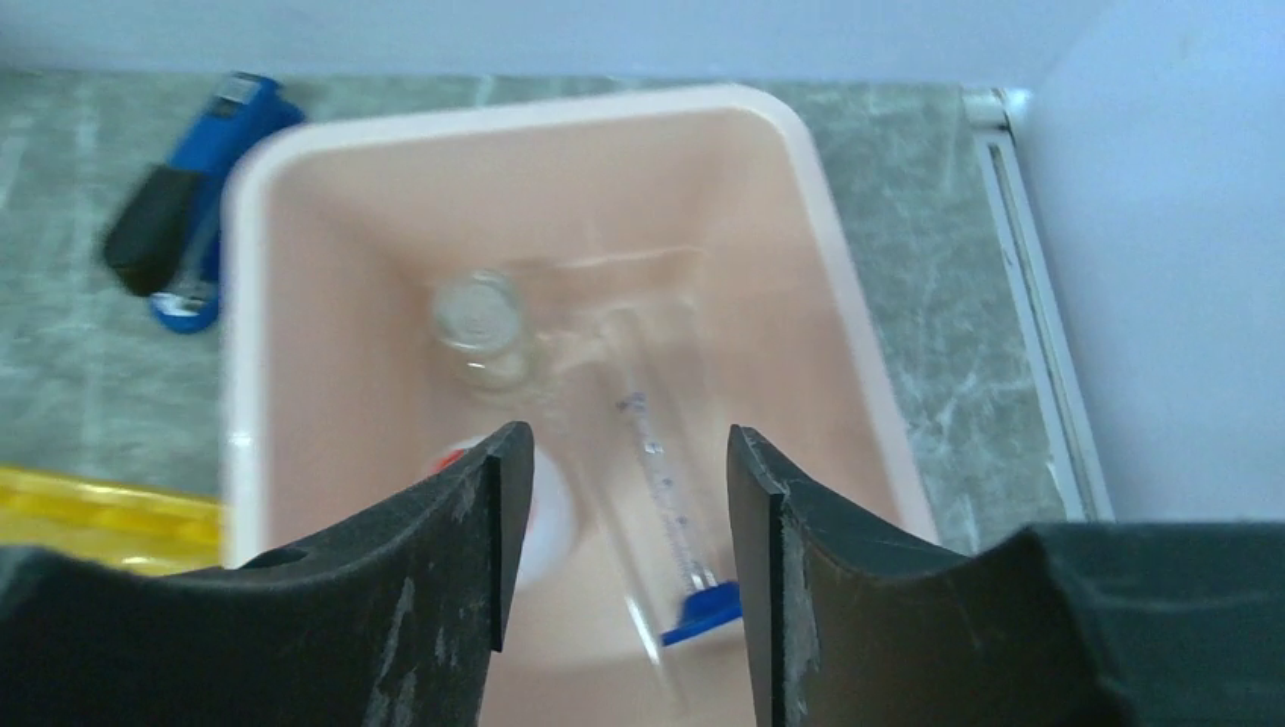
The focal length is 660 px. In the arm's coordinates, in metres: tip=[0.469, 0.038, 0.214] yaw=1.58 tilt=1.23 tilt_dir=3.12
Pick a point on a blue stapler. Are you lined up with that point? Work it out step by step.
Blue stapler: pixel (190, 227)
Spot straight below the gripper: (608, 532)
Offset right in the image ≈ -0.215 m
Offset up in the image ≈ 0.139 m
Image right, in the arm's axes = (cos(yaw), sin(yaw)) = (cos(1.58), sin(1.58)) = (-0.009, 1.000)
Image up, in the arm's axes = (-sin(yaw), cos(yaw)) = (-1.000, -0.009)
Move = offset right × image right + offset up × image up = -0.215 × (-0.009, 1.000) + 0.139 × (-1.000, -0.009) = (-0.137, -0.216) m
Goal = tip + move = (0.469, 0.038) + (-0.137, -0.216) = (0.332, -0.178) m
Distance to move = √((-0.137)² + (-0.216)²) = 0.256 m
Lined up (within 0.02 m)? 0.256 ≥ 0.02, so no
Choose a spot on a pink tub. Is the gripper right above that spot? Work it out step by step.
Pink tub: pixel (826, 288)
Spot straight below the gripper: (608, 532)
Offset right in the image ≈ 0.075 m
Offset up in the image ≈ 0.075 m
Image right, in the arm's axes = (cos(yaw), sin(yaw)) = (cos(1.58), sin(1.58)) = (-0.009, 1.000)
Image up, in the arm's axes = (-sin(yaw), cos(yaw)) = (-1.000, -0.009)
Move = offset right × image right + offset up × image up = 0.075 × (-0.009, 1.000) + 0.075 × (-1.000, -0.009) = (-0.076, 0.074) m
Goal = tip + move = (0.469, 0.038) + (-0.076, 0.074) = (0.393, 0.112) m
Distance to move = √((-0.076)² + 0.074²) = 0.106 m
Lined up (within 0.02 m)? 0.106 ≥ 0.02, so no
